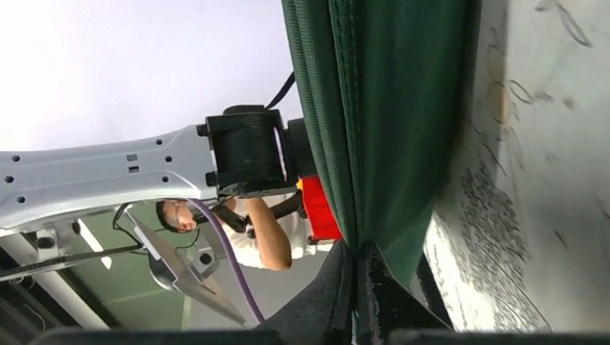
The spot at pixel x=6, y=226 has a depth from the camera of 39.3 cm.
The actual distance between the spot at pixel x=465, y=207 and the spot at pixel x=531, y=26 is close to 8.2 cm.
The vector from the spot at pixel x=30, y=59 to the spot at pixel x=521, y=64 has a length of 76.1 cm.
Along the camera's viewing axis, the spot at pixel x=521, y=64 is 9.8 cm out.
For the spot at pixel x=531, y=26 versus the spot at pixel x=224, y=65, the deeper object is the spot at pixel x=224, y=65.
